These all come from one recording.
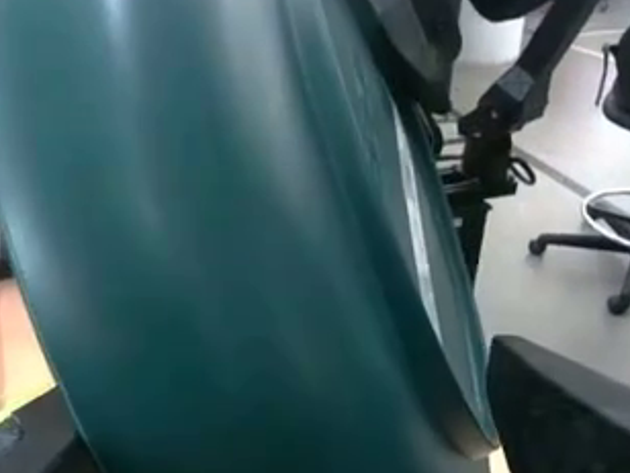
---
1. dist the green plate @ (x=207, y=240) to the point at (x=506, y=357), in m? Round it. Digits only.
0.06
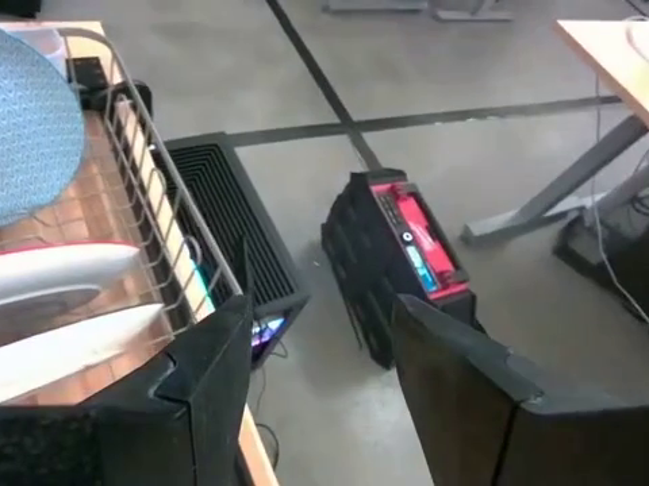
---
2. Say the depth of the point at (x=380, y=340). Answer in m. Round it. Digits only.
1.35
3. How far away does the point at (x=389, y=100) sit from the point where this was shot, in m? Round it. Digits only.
2.17
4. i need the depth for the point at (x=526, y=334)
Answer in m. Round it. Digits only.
1.67
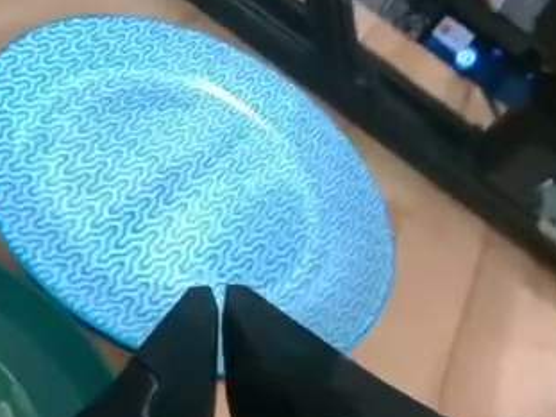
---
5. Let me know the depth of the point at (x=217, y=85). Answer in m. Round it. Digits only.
0.32
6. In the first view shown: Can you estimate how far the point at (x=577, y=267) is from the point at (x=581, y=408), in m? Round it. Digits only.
2.52
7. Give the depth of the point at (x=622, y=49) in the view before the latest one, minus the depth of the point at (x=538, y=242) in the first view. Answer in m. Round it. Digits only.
-1.11
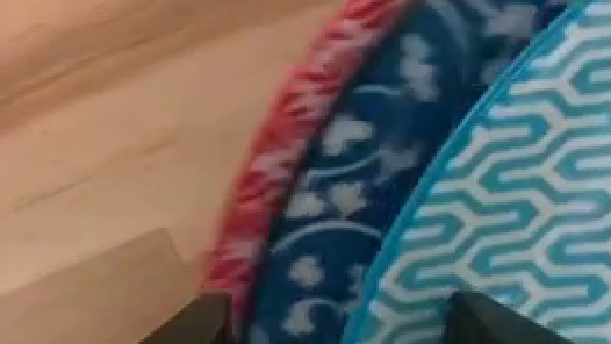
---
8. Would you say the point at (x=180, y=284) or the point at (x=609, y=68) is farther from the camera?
point at (x=180, y=284)
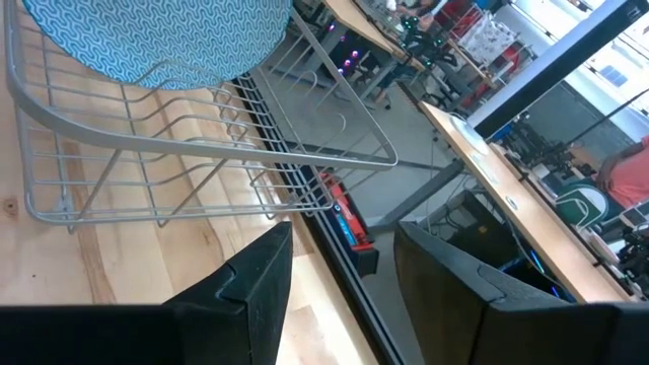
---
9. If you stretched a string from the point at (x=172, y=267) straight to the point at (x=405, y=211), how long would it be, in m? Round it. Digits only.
1.96
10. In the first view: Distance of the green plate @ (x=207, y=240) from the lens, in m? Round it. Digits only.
0.07
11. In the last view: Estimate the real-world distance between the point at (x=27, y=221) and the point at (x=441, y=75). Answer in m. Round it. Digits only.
4.40
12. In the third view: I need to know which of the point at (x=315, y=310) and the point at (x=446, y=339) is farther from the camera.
point at (x=446, y=339)
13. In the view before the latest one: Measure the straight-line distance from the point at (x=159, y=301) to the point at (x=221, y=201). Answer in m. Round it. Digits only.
0.02
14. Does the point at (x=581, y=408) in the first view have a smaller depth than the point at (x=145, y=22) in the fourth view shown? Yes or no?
Yes.
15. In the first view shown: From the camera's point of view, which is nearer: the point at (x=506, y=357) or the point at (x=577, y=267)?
point at (x=506, y=357)
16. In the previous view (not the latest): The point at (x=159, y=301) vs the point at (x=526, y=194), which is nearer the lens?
point at (x=526, y=194)
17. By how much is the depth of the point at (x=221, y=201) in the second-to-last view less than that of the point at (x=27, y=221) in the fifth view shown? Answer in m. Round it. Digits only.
0.09
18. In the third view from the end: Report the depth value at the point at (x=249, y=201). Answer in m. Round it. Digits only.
0.29
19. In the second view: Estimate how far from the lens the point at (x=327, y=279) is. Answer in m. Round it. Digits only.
1.52
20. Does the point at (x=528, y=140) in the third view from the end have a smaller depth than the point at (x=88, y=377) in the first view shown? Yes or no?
No.
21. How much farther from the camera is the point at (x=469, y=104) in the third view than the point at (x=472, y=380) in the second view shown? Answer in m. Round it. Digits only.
0.49
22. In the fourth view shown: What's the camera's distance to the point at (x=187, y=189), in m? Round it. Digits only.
0.14
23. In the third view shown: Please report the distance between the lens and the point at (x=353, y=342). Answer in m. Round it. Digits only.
0.25
